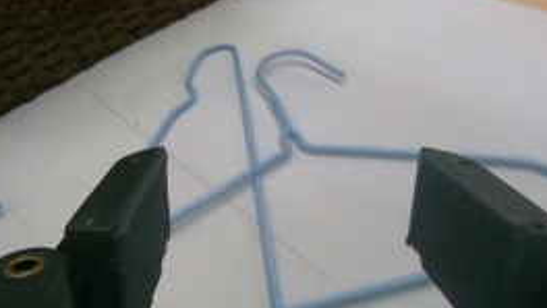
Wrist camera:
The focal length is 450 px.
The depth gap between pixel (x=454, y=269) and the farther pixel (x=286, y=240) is 150 millimeters.
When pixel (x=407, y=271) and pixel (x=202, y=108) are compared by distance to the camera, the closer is pixel (x=407, y=271).
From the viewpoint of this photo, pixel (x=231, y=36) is 381 millimeters away.
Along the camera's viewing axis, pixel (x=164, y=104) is 324 millimeters out.
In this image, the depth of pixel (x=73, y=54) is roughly 346 millimeters.
